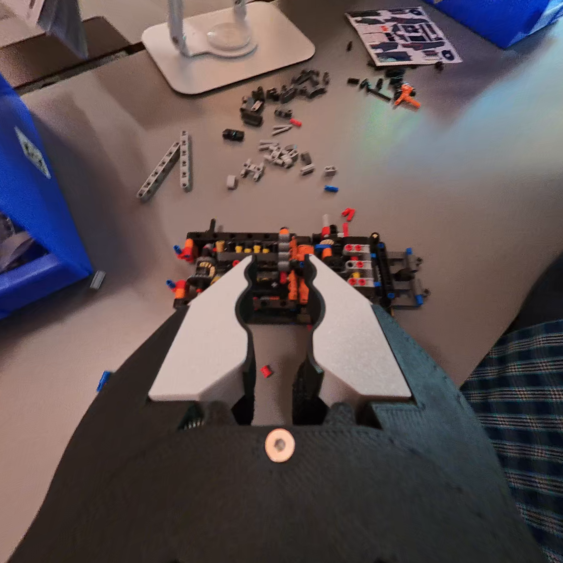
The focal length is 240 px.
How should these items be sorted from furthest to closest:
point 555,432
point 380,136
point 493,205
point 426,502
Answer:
point 380,136 > point 493,205 > point 555,432 > point 426,502

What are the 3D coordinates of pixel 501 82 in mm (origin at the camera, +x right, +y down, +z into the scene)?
(336, -303, 361)

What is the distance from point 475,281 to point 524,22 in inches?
17.57

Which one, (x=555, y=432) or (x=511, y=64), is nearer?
(x=555, y=432)

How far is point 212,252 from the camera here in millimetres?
221

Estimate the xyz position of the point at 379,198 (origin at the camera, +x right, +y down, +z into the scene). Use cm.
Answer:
(11.4, -9.7, 27.5)

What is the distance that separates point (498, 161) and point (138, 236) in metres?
0.443

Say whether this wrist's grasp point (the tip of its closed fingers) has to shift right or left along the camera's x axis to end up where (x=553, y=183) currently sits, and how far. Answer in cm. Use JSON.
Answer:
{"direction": "right", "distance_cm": 34.0}

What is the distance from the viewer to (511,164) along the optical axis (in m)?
0.303

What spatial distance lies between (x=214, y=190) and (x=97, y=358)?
0.652 feet

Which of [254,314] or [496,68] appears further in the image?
[496,68]

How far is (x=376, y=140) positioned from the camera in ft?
1.004

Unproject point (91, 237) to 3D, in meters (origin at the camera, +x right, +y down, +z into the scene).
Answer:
(-0.192, -0.045, 0.240)

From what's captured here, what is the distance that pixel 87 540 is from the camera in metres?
0.038

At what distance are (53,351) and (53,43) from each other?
446 millimetres

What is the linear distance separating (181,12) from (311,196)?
27.8cm

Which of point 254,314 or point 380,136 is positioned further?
point 380,136

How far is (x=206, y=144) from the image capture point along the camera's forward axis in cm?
29.0

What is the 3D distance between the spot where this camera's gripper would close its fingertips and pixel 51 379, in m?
0.216

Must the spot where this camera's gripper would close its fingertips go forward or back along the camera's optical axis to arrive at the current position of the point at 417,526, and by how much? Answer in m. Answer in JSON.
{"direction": "back", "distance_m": 0.112}

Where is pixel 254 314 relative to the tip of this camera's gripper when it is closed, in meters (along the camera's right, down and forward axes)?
(-0.024, 0.045, 0.058)

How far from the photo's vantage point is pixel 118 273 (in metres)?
0.228

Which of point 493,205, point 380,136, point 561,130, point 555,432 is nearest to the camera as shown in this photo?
point 555,432

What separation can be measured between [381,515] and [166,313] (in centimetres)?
21.6

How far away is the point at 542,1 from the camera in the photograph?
338 millimetres

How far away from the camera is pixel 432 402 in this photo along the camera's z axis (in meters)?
0.061

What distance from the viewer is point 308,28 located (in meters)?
0.386
